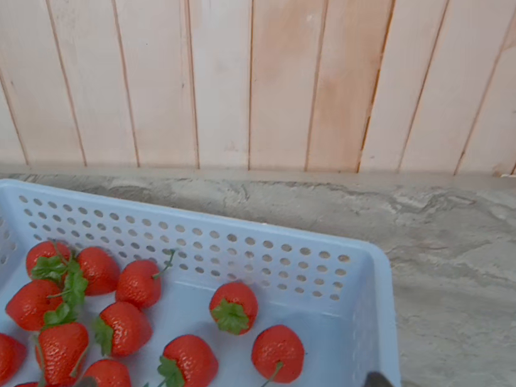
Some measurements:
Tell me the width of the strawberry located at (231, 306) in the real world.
38mm
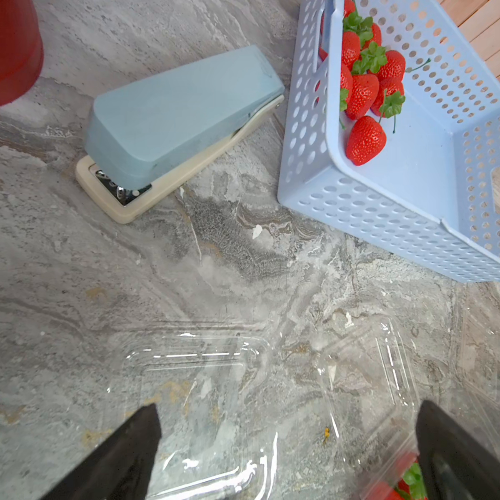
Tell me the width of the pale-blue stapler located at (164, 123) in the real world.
66mm
